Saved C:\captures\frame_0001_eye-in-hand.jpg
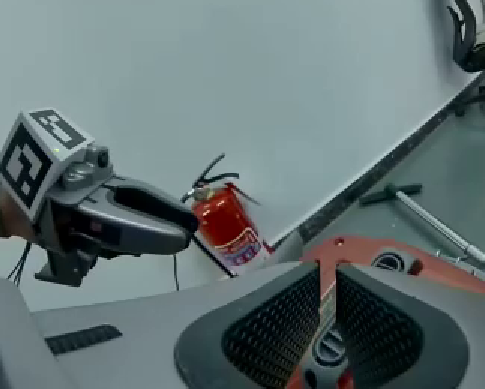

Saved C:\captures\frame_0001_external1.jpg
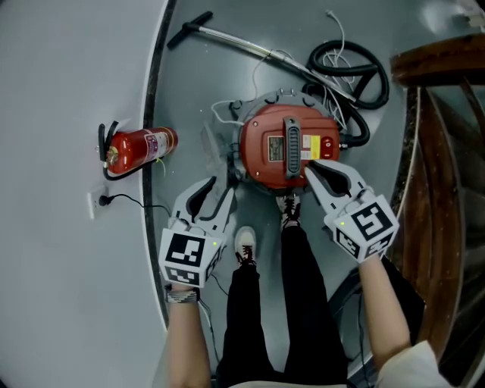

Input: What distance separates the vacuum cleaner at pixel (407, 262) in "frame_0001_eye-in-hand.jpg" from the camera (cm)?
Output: 15.0
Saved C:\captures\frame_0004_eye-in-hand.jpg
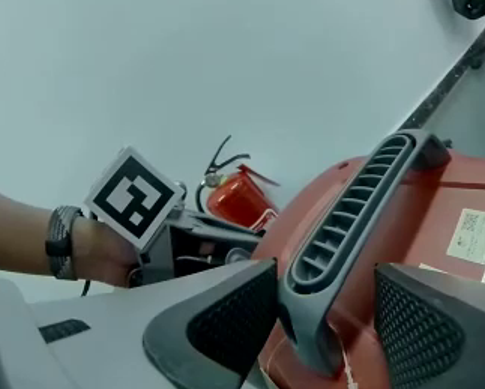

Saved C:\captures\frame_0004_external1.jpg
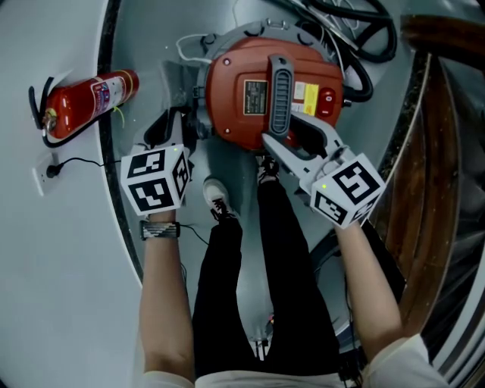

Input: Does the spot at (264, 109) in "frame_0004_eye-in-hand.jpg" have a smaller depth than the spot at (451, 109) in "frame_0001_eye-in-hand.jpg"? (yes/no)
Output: Yes
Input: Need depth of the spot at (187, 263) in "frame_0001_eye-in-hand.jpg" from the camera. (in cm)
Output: 71.3
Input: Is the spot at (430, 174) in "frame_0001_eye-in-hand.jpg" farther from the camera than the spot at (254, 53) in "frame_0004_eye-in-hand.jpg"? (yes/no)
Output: Yes
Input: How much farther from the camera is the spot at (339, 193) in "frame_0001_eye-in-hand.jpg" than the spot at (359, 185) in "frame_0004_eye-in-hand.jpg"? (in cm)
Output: 72.5
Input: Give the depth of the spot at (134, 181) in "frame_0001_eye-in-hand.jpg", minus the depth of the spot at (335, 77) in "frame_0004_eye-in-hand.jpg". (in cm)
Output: -36.8
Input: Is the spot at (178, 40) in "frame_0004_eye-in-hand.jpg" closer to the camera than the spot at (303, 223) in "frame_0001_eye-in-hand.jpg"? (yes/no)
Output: Yes
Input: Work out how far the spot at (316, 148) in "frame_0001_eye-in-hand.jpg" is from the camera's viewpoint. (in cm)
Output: 74.2
